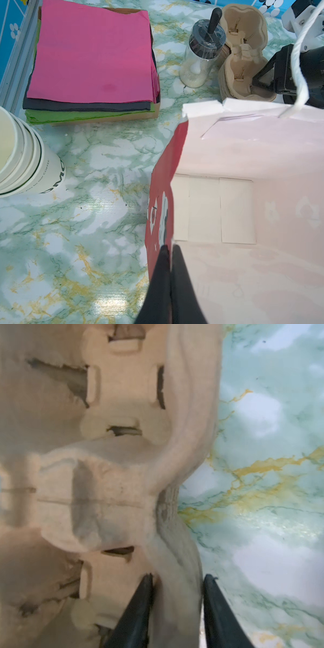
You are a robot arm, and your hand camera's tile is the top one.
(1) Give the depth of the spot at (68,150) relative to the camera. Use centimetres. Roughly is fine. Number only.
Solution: 34
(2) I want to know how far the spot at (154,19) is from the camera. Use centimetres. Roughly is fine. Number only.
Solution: 43
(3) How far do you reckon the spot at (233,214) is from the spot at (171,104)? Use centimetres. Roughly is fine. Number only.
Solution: 24
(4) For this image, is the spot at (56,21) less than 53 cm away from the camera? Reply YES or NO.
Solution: YES
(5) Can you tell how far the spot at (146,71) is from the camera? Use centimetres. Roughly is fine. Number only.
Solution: 34
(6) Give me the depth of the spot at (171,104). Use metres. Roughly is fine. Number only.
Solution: 0.39
